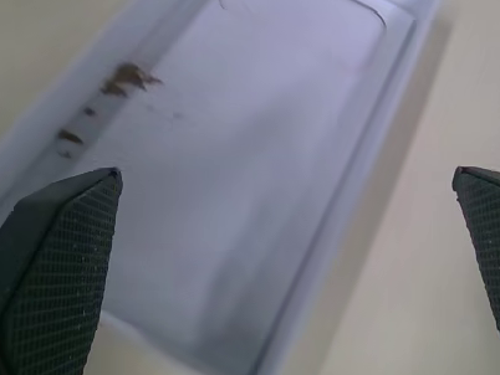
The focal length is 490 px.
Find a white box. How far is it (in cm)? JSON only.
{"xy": [281, 30], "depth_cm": 22.5}
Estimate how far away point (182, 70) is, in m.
0.203
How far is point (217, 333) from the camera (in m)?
0.151
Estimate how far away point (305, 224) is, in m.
0.177
